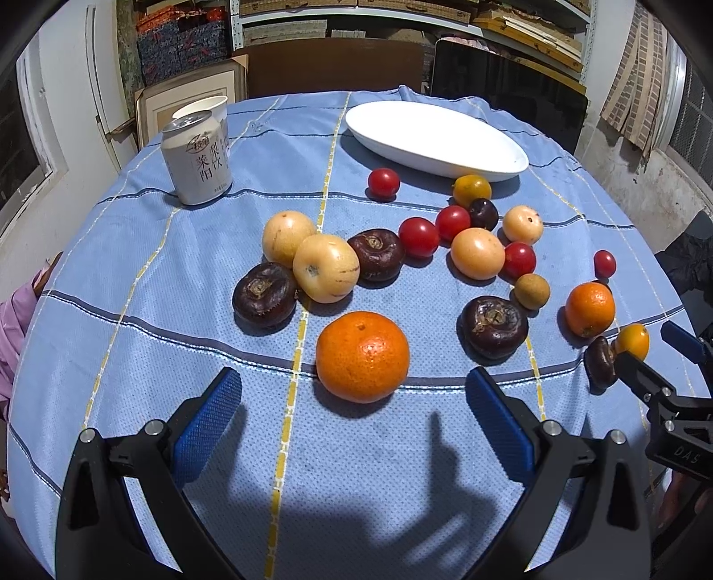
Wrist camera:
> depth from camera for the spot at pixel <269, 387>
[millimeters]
144 mm or so.
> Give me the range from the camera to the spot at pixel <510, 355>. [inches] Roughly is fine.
About 6 in from the camera.
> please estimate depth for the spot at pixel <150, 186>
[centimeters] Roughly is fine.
Close to 26 cm.
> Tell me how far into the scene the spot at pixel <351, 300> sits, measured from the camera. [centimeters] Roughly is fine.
18 cm or so.
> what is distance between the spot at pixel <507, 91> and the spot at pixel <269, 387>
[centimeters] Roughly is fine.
approx 182 cm
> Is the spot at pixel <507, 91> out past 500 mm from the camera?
yep
